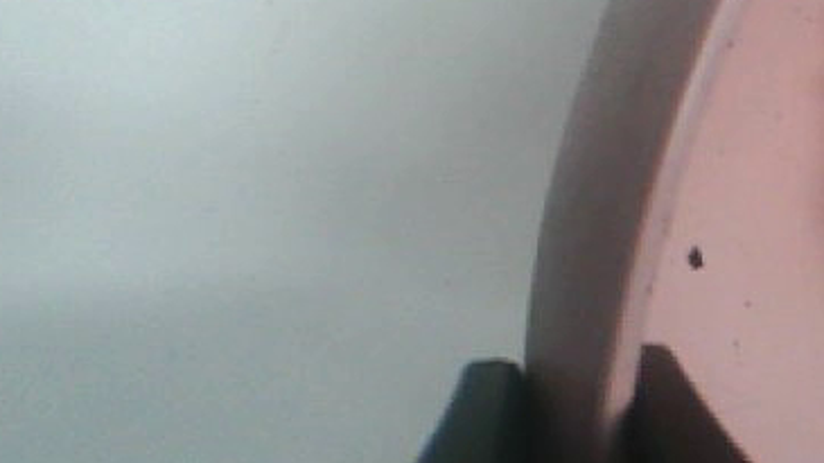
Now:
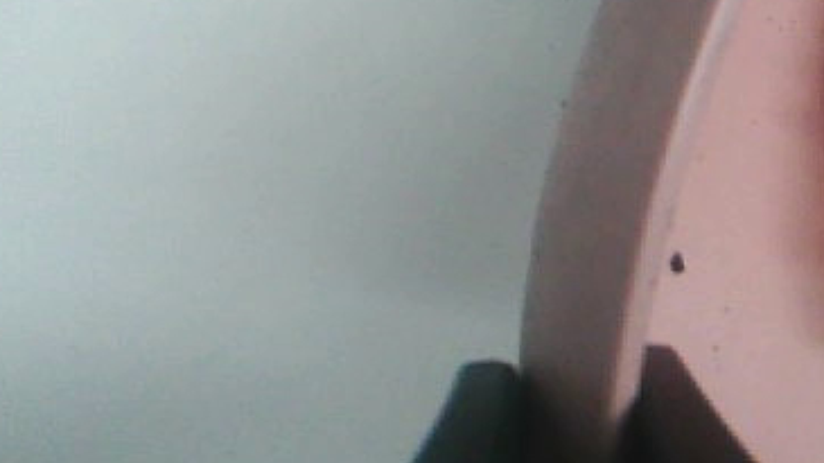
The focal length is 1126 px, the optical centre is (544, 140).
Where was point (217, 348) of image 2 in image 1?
hidden
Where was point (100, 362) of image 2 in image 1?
[495, 328]
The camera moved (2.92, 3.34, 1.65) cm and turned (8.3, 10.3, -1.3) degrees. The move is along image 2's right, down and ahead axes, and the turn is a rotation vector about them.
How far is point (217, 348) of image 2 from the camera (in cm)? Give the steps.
Same point in image 1: hidden, so can't triangulate
Depth by eye ~ 23.6 cm
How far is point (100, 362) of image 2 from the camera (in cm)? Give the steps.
Same point in image 1: (495, 328)
Lens distortion: small
Corrected for the turn = (495, 328) rotated by (-8.3, -10.3, 1.3) degrees = (276, 505)
Shift in x = 276 - 100 = 176 px
Pixels from centre = 276 - 544 = -268 px
Depth = (focal length * move right - pixels from centre * move ahead) / shift = (1126 * 2.92 - (-268) * 1.65) / 176 = (3287.92 - (-442.2)) / 176 = 3730.12 / 176 = 21.2 cm
